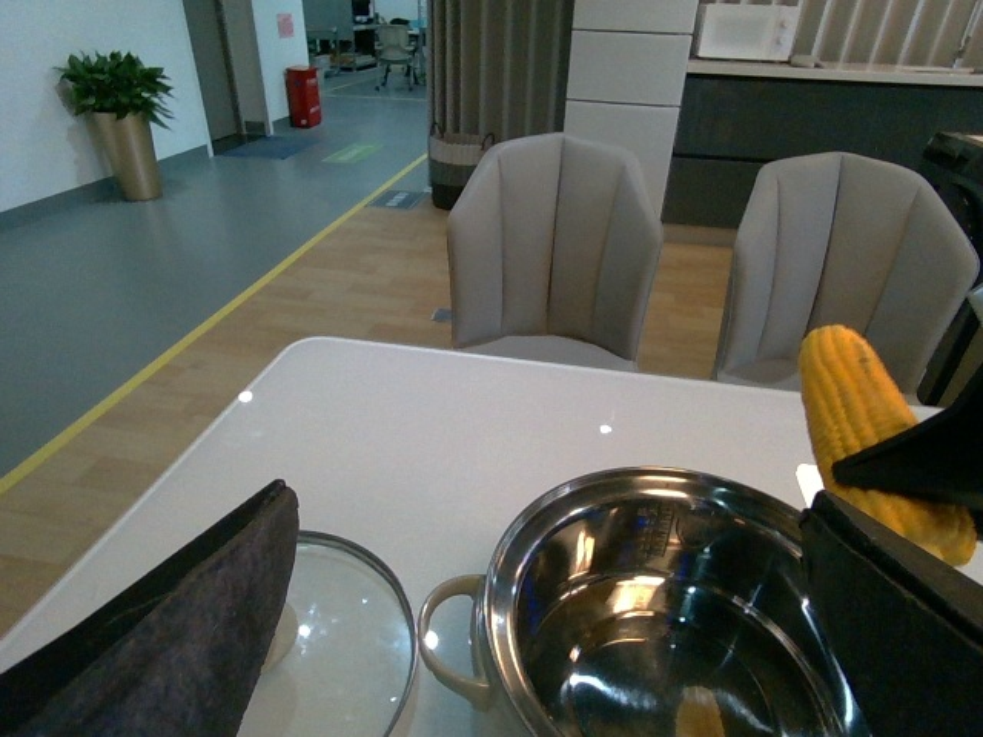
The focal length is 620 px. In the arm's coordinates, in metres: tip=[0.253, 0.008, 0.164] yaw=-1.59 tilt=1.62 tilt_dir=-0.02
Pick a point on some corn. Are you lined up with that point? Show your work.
Corn: at (854, 403)
Spot straight below the gripper: below the picture
Offset right in the picture ≈ 0.140 m
Offset up in the picture ≈ 0.131 m
Picture right, in the arm's axes = (cos(yaw), sin(yaw)) = (cos(-1.59), sin(-1.59)) = (-0.019, -1.000)
Picture up, in the arm's axes = (-sin(yaw), cos(yaw)) = (1.000, -0.019)
Move = offset right × picture right + offset up × picture up = 0.140 × (-0.019, -1.000) + 0.131 × (1.000, -0.019) = (0.128, -0.142) m
Target = tip + move = (0.253, 0.008) + (0.128, -0.142) = (0.381, -0.134) m
Distance to move = √(0.128² + (-0.142)²) = 0.191 m
Lined up (within 0.02 m)? 0.191 ≥ 0.02, so no
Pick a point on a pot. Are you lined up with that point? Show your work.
Pot: at (642, 607)
Spot straight below the gripper: below the picture
Offset right in the picture ≈ 0.109 m
Offset up in the picture ≈ 0.228 m
Picture right, in the arm's axes = (cos(yaw), sin(yaw)) = (cos(-1.59), sin(-1.59)) = (-0.019, -1.000)
Picture up, in the arm's axes = (-sin(yaw), cos(yaw)) = (1.000, -0.019)
Move = offset right × picture right + offset up × picture up = 0.109 × (-0.019, -1.000) + 0.228 × (1.000, -0.019) = (0.226, -0.113) m
Target = tip + move = (0.253, 0.008) + (0.226, -0.113) = (0.479, -0.105) m
Distance to move = √(0.226² + (-0.113)²) = 0.253 m
Lined up (within 0.02 m)? 0.253 ≥ 0.02, so no
